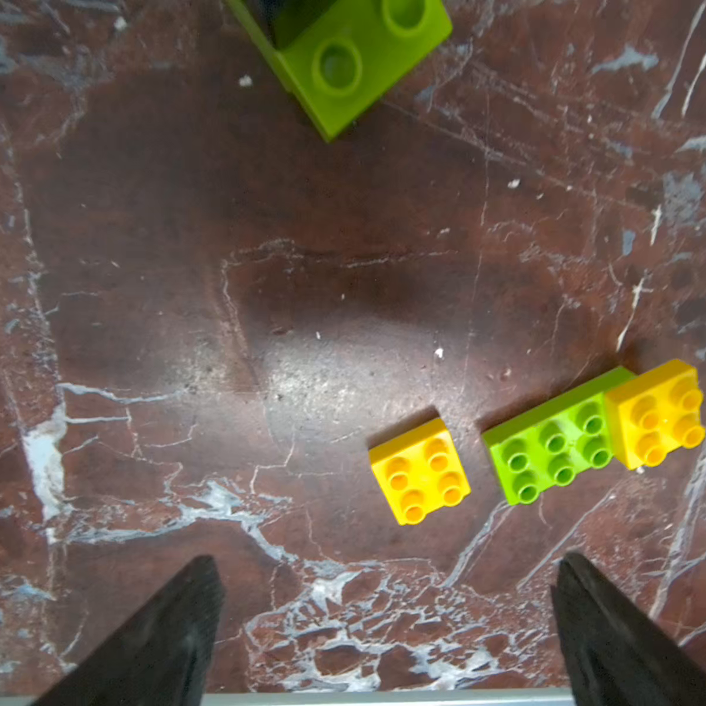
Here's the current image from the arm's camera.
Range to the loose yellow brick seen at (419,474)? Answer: 15 centimetres
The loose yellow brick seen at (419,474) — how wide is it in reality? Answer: 3 centimetres
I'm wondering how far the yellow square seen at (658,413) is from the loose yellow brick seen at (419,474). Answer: 9 centimetres
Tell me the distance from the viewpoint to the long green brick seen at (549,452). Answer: 15 centimetres
